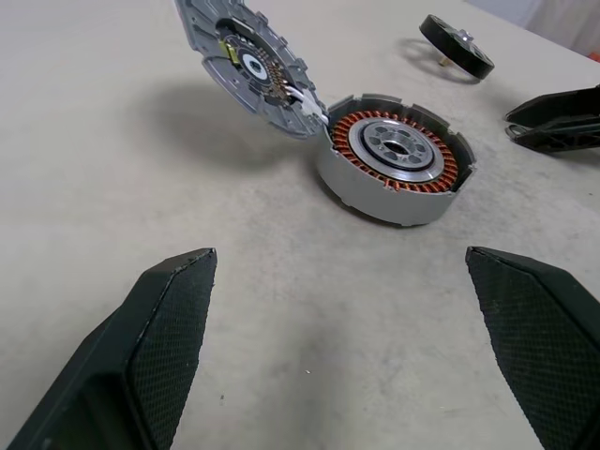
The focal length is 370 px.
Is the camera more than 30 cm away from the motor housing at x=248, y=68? No
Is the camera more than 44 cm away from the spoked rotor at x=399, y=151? No
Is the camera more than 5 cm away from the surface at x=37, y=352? Yes
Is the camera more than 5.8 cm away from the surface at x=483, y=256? Yes
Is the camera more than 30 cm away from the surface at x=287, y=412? No
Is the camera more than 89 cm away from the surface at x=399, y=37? No
